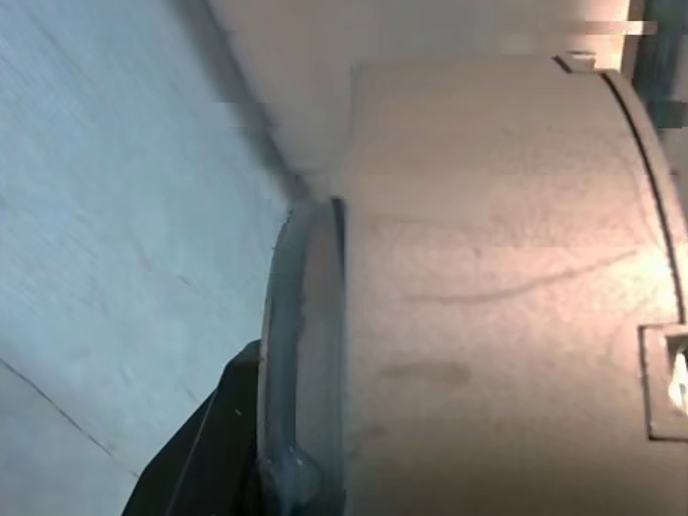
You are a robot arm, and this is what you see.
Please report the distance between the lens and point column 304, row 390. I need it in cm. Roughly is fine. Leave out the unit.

6

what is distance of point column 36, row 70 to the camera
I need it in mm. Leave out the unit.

228

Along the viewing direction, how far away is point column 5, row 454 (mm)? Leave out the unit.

141

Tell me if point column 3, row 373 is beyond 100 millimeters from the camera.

Yes

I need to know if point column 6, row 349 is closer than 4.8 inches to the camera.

No

